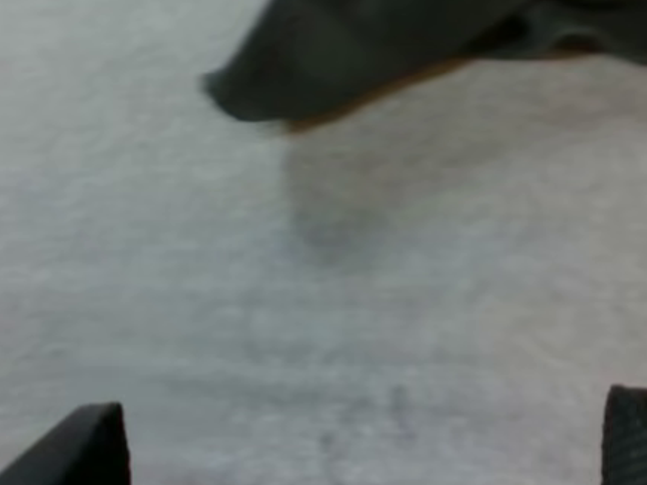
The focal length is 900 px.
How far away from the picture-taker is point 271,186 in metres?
0.434

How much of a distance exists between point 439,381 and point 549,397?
1.68 inches

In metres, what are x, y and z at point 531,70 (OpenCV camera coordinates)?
(0.094, -0.078, 0.413)

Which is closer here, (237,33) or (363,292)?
(363,292)

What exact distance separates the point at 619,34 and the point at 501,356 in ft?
0.503

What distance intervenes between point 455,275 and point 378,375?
52 millimetres

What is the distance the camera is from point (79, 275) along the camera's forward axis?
0.451m

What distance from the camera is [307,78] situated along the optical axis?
41.9 cm

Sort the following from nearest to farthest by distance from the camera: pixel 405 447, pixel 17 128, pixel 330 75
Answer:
pixel 405 447
pixel 330 75
pixel 17 128

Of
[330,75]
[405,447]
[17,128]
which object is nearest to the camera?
[405,447]

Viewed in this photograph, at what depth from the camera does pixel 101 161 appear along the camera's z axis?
486mm

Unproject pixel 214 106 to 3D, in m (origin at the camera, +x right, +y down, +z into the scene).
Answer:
(-0.057, -0.071, 0.475)

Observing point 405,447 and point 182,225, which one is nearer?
point 405,447

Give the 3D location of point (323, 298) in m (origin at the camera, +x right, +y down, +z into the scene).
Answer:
(0.000, 0.024, 0.394)

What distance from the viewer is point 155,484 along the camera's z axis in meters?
0.380

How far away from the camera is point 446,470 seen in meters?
0.339

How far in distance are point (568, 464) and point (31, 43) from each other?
16.08 inches

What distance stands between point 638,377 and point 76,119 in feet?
1.087

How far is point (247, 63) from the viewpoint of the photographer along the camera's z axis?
41.4 centimetres

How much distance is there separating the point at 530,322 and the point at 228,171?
0.565 feet

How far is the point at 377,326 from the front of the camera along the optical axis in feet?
1.240

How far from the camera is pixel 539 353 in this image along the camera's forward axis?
348 mm

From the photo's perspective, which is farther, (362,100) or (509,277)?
(362,100)
